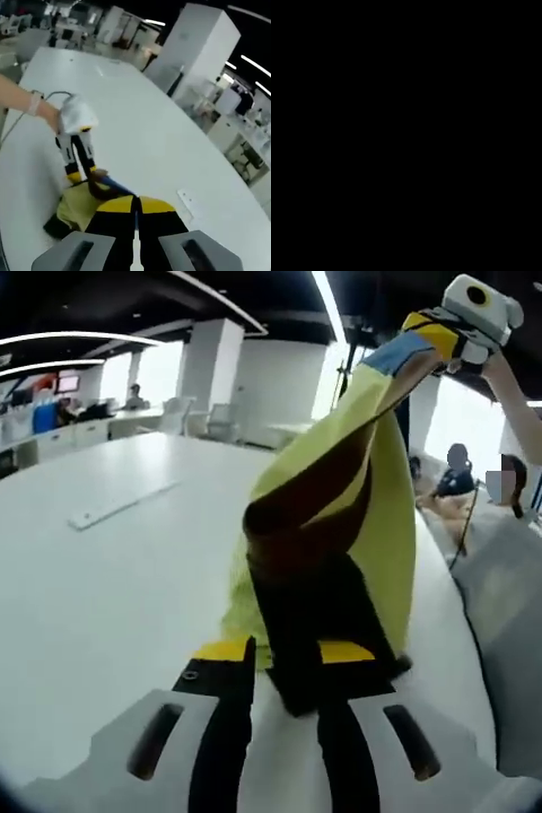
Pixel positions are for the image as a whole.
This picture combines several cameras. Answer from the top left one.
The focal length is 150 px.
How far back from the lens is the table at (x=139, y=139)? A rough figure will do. 0.66 m
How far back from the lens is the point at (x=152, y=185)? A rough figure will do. 0.49 m
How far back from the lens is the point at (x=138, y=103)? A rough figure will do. 0.94 m
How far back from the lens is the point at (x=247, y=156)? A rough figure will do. 2.40 m
